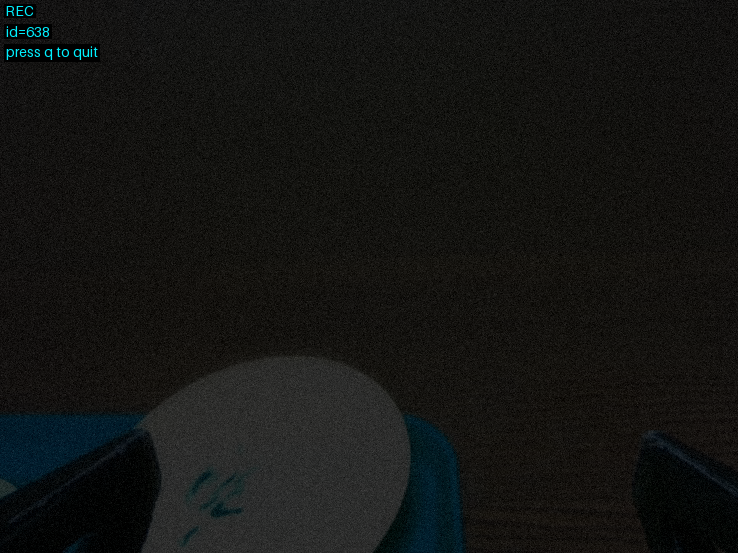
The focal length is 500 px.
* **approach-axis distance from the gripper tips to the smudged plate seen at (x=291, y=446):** 0.179 m.
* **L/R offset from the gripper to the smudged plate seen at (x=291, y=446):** 0.069 m to the left.
